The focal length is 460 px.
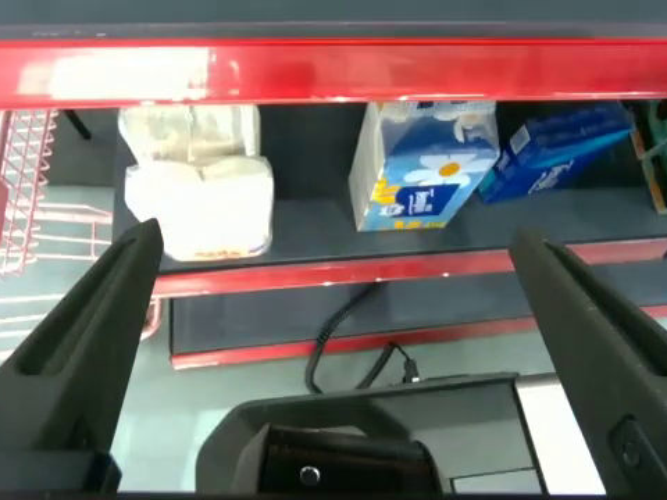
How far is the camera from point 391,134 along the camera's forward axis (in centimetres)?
52.2

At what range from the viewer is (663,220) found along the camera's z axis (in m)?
0.76

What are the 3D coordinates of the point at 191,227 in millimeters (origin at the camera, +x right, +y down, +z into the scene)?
(-183, -29, 572)

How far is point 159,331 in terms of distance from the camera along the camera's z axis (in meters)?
1.08

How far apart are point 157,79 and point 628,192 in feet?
2.54

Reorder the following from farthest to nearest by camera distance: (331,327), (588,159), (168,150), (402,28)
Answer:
(331,327) > (588,159) > (168,150) > (402,28)

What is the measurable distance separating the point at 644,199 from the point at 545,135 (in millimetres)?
296

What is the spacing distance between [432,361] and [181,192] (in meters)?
0.81

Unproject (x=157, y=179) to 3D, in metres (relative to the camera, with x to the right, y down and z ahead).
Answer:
(-0.210, -0.083, 0.529)

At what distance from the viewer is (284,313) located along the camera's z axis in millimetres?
1014

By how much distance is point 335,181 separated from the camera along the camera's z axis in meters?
0.72

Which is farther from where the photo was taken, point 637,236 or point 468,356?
point 468,356

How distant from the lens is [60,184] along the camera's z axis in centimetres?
116.3

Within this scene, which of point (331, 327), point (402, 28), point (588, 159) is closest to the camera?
point (402, 28)

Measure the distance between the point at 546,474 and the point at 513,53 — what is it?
0.28 m

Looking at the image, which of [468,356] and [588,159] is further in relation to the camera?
[468,356]

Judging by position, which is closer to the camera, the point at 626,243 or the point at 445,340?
the point at 626,243

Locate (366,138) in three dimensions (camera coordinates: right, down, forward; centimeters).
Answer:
(4.0, -14.4, 59.3)

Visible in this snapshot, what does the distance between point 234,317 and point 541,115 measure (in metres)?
0.70

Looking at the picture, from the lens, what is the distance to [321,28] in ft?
0.93

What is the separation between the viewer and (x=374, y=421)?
12.46 inches

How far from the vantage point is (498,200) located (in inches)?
29.35

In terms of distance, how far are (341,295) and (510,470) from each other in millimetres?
732
